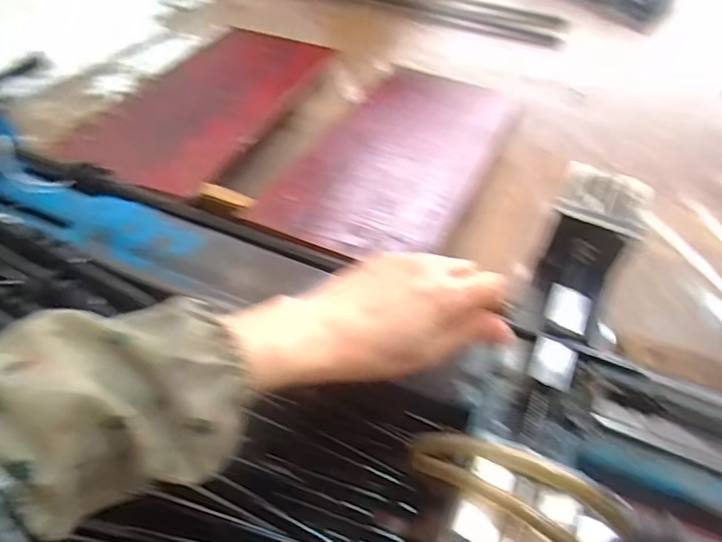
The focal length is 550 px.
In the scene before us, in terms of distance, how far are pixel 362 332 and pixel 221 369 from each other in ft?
0.261

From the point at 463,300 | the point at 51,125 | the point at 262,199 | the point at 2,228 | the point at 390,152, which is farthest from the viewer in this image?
the point at 51,125

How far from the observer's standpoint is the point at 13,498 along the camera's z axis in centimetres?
19.9

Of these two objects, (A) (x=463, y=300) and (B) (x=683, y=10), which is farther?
(B) (x=683, y=10)

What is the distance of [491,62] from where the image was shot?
2.505 feet

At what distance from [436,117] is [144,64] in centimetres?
41.2

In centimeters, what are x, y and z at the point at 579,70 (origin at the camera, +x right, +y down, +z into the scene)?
(29.2, -26.9, 75.1)

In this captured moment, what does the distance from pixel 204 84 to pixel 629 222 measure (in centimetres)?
48.1

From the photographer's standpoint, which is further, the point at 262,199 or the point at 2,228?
the point at 262,199

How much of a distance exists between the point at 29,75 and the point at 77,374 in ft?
2.143

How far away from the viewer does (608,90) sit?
739mm

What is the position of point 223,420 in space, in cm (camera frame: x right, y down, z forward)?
(-6.2, 6.7, 24.8)

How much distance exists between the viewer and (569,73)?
0.750 metres

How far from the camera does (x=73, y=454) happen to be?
8.51 inches

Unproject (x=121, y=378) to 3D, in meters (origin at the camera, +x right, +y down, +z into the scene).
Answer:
(-0.100, 0.045, 0.228)

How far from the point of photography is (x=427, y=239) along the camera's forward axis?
0.485 m

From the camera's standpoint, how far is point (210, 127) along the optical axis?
0.580 m

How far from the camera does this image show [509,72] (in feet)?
2.470

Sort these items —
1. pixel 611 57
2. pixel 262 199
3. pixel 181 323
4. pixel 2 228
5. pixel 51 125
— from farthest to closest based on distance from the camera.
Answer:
pixel 611 57 > pixel 51 125 > pixel 262 199 > pixel 2 228 > pixel 181 323

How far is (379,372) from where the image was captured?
0.303 metres

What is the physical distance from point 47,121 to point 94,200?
308mm

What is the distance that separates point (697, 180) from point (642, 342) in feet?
0.809

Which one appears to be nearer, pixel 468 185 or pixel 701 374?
pixel 701 374
